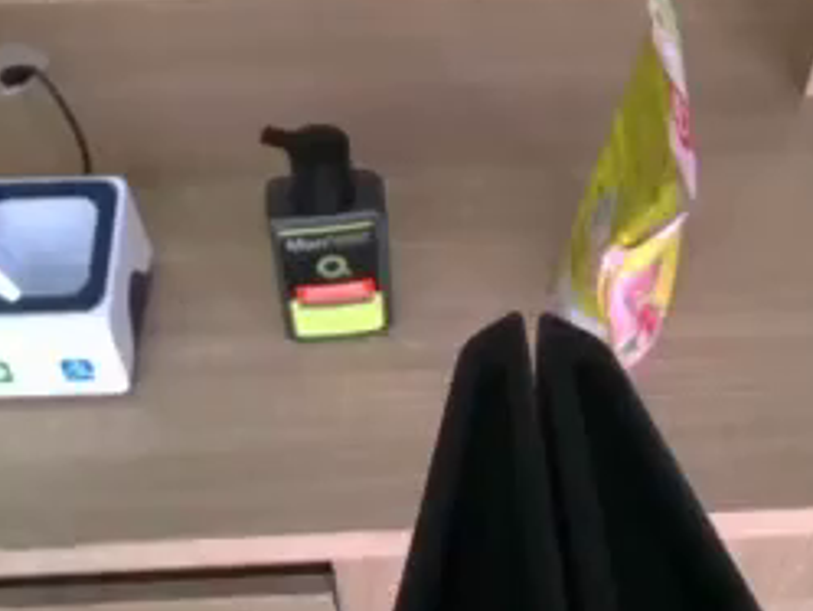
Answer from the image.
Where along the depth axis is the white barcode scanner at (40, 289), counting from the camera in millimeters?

582 millimeters

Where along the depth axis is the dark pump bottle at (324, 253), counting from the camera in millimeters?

570 millimeters

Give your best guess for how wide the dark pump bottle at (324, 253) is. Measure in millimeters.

61 millimeters

